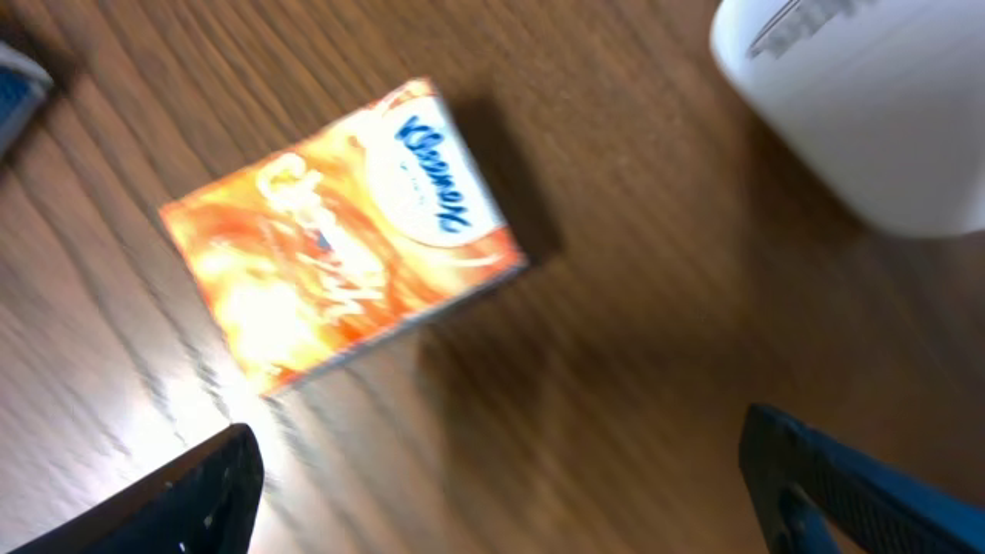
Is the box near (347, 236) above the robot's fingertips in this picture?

Yes.

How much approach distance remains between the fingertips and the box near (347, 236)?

Approximately 3.5 cm.

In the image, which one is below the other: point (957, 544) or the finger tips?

Point (957, 544).

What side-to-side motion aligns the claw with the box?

Left 3.2 cm.

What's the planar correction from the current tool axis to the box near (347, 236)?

Left 3.2 cm, up 3.2 cm.

